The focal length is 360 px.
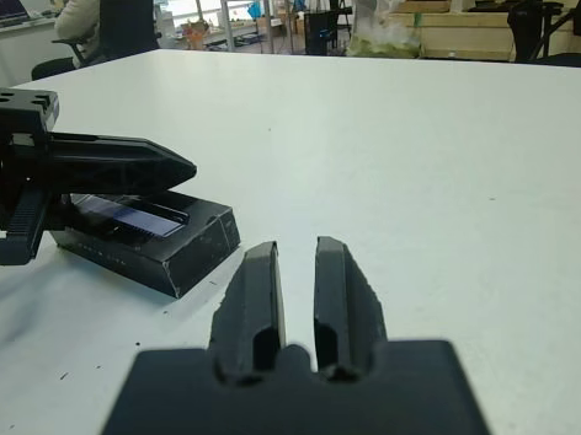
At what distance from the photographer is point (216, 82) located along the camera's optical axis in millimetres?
627

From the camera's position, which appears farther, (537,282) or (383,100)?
(383,100)

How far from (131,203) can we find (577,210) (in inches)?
10.97

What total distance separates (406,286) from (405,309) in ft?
0.05

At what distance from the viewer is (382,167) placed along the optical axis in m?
0.30

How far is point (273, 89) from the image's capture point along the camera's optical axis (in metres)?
0.56

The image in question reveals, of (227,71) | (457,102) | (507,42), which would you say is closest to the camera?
(457,102)

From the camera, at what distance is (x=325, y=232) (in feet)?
0.75

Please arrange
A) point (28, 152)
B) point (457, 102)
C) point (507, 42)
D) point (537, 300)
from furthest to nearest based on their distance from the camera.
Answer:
point (507, 42) → point (457, 102) → point (28, 152) → point (537, 300)

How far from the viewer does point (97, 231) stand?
0.21 meters

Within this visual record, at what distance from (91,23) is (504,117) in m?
2.30

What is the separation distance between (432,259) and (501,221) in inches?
2.39

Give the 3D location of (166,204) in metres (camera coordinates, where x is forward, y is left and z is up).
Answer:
(0.225, 0.074, 0.007)

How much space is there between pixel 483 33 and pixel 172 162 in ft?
8.19

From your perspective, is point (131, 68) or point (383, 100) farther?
point (131, 68)

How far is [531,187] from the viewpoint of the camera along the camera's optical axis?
0.829ft

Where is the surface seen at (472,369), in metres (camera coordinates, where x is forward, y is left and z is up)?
(0.135, -0.071, -0.059)

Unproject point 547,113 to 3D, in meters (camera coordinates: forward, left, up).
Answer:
(0.371, -0.257, 0.104)

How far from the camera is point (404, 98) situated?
456mm

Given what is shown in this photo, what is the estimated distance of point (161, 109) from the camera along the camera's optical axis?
0.52 metres

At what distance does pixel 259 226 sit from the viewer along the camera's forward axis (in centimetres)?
24.3

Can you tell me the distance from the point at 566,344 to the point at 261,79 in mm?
571
